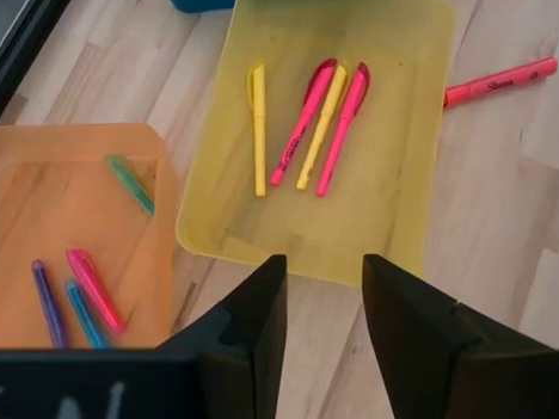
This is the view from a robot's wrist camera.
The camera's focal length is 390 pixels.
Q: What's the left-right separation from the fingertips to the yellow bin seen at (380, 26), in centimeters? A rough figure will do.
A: right: 8 cm
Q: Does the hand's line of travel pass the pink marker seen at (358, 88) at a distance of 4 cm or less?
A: no
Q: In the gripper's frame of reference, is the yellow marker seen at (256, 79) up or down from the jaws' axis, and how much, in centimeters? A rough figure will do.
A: up: 4 cm
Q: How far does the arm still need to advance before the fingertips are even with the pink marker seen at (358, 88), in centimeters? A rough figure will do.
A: 29 cm
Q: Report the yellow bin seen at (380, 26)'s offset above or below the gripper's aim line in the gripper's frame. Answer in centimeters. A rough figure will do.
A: up: 10 cm
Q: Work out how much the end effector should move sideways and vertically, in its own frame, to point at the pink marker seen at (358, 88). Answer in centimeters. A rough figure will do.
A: right: 5 cm, up: 4 cm
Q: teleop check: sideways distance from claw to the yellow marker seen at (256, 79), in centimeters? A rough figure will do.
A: left: 5 cm
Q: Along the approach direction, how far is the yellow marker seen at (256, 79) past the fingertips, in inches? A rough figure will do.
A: 12 in
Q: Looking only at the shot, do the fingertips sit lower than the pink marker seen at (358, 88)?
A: yes
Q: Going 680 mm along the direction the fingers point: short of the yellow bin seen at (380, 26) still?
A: no
